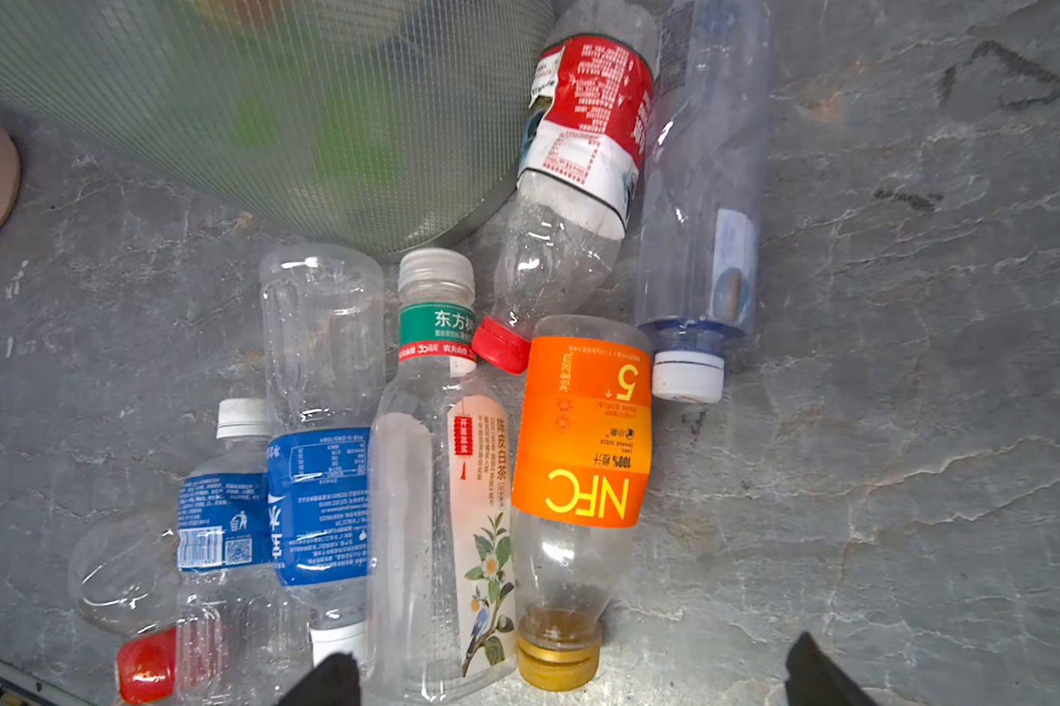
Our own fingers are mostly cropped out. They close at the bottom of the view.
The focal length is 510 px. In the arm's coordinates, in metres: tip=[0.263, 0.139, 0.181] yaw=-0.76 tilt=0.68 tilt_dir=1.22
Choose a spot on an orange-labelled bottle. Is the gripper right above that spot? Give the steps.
Orange-labelled bottle: at (581, 459)
Where the gripper would land: (669, 549)
Gap right in the image ~ -0.031 m
Gap up in the image ~ 0.041 m
Image right, in the arm's axes = (cos(yaw), sin(yaw)) = (cos(-0.76), sin(-0.76)) = (0.725, -0.689)
Image up, in the arm's axes = (-sin(yaw), cos(yaw)) = (0.689, 0.725)
Move = gap right * image right + gap up * image up = -0.031 * (0.725, -0.689) + 0.041 * (0.689, 0.725) = (0.006, 0.051) m
New position = tip + move = (0.263, 0.139) + (0.006, 0.051) = (0.269, 0.190) m
Distance to move = sqrt(0.006**2 + 0.051**2) = 0.051 m
Lined up (within 0.02 m)? 0.051 >= 0.02, so no
